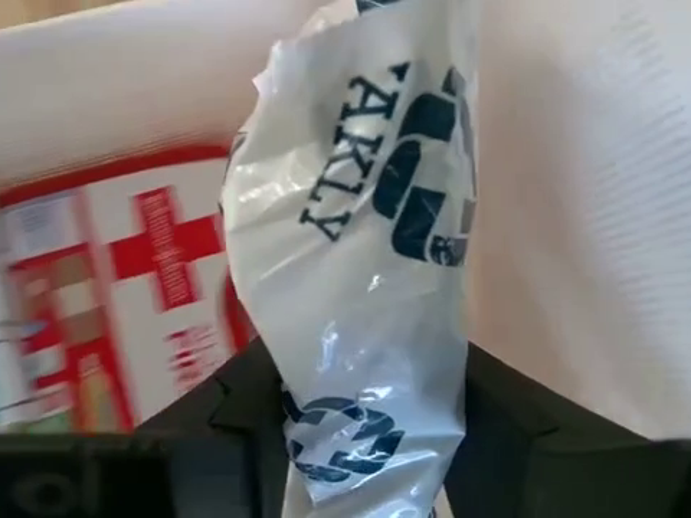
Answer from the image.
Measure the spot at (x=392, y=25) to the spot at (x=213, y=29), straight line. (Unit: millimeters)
about 126 millimeters
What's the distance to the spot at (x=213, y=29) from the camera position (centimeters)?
about 16.6 centimeters
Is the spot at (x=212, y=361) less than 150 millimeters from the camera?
no
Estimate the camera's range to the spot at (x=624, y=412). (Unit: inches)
about 7.0 inches
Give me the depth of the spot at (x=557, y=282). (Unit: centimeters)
about 19.7 centimeters
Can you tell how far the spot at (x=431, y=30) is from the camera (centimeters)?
about 6.5 centimeters
